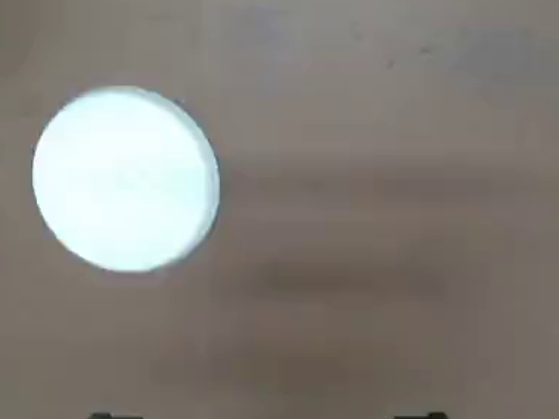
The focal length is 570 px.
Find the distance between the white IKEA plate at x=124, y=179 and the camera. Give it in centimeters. 54.6 cm.
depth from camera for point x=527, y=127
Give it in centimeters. 53.3 cm.
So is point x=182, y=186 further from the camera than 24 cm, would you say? Yes.
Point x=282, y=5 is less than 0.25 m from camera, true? No.
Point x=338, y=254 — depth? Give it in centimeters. 57.6 cm.
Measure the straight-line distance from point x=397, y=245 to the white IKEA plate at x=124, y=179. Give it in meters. 0.273 m.
